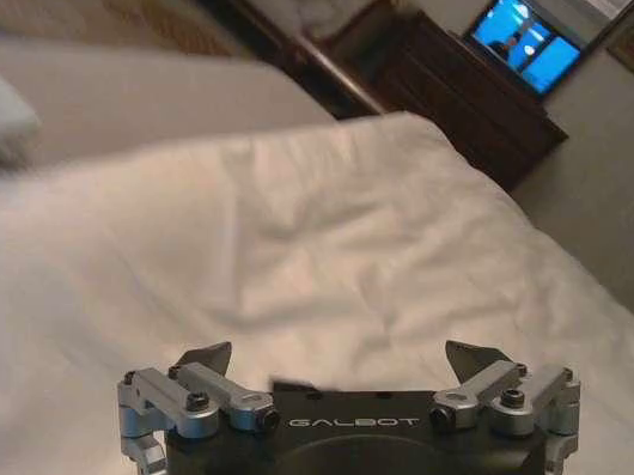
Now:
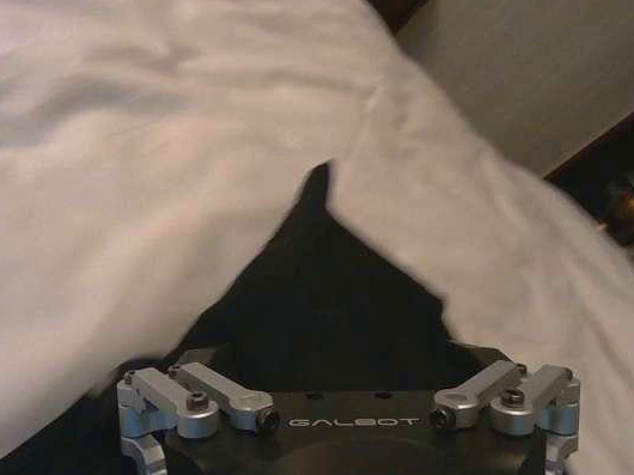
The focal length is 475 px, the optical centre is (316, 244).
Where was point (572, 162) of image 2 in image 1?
out of view
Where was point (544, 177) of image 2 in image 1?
out of view
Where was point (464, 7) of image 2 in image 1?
[588, 160]
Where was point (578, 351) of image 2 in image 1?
out of view
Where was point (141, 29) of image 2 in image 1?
[368, 318]
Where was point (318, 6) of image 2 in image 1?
[464, 217]
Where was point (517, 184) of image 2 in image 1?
out of view
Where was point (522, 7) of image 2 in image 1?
out of view
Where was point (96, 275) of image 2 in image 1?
out of view
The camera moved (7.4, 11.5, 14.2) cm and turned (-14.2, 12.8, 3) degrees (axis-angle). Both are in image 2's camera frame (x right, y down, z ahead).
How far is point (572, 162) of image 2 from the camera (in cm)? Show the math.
Same point in image 1: out of view, so can't triangulate
Depth: about 333.5 cm
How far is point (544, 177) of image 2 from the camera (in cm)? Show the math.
Same point in image 1: out of view, so can't triangulate
Depth: about 344.9 cm
